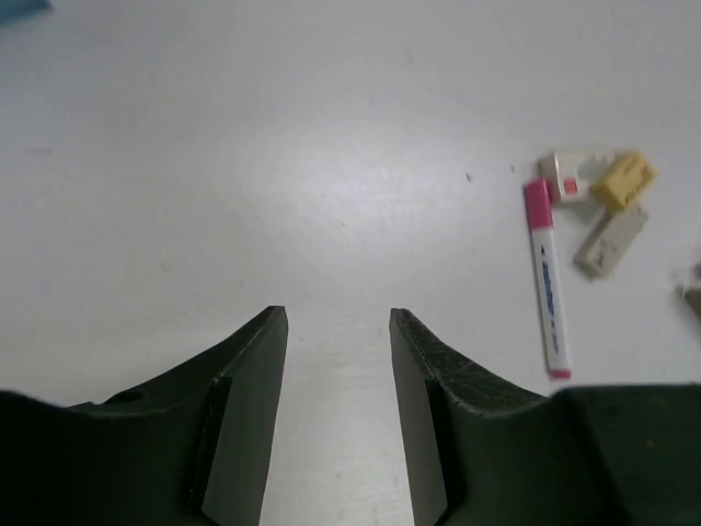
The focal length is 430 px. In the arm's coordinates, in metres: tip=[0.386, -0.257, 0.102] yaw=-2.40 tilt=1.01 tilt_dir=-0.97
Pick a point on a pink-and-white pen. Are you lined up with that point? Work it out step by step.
Pink-and-white pen: at (539, 208)
Where the gripper would land if lowered vertically: (307, 314)
Error right in the picture ~ 0.139 m
Error up in the picture ~ 0.063 m
Picture right, in the arm's axes = (cos(yaw), sin(yaw)) = (cos(-2.40), sin(-2.40)) = (-0.737, -0.675)
Picture up, in the arm's axes = (-sin(yaw), cos(yaw)) = (0.675, -0.737)
Move = error right * picture right + error up * picture up = 0.139 * (-0.737, -0.675) + 0.063 * (0.675, -0.737) = (-0.060, -0.140) m
Goal = tip + move = (0.386, -0.257) + (-0.060, -0.140) = (0.326, -0.397) m
Length of the move = sqrt((-0.060)**2 + (-0.140)**2) = 0.152 m
Lined up (within 0.02 m)? 0.152 >= 0.02, so no
